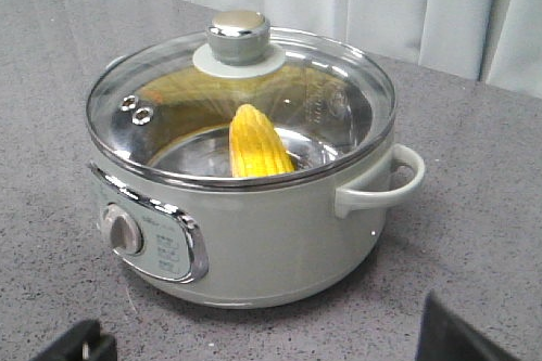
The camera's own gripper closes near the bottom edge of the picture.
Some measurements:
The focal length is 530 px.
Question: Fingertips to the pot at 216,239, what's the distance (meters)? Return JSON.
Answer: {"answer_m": 0.238}

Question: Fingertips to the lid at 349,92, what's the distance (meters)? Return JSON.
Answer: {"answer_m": 0.370}

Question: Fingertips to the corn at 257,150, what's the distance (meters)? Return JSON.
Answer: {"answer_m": 0.328}

